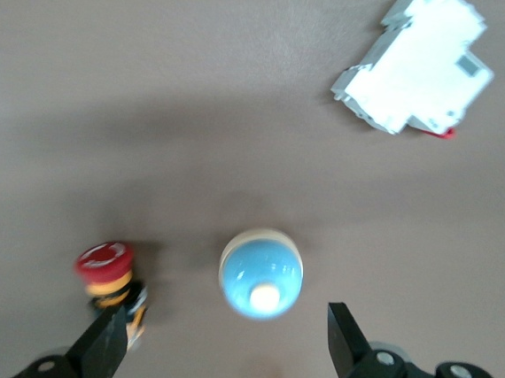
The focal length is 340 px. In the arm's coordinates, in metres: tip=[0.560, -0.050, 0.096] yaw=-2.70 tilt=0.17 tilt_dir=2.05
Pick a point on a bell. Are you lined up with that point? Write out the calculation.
Bell: at (261, 273)
Spot straight below the gripper: (232, 227)
Error right in the picture ≈ 0.020 m
Error up in the picture ≈ -0.017 m
Picture right, in the arm's axes = (cos(yaw), sin(yaw)) = (cos(-2.70), sin(-2.70)) = (-0.904, -0.427)
Picture up, in the arm's axes = (-sin(yaw), cos(yaw)) = (0.427, -0.904)
Move = error right · picture right + error up · picture up = 0.020 · (-0.904, -0.427) + (-0.017) · (0.427, -0.904) = (-0.025, 0.007) m
Goal = tip + move = (0.560, -0.050) + (-0.025, 0.007) = (0.535, -0.043) m
Length of the move = √((-0.025)² + 0.007²) = 0.026 m
Lined up (within 0.02 m)? 0.026 ≥ 0.02, so no
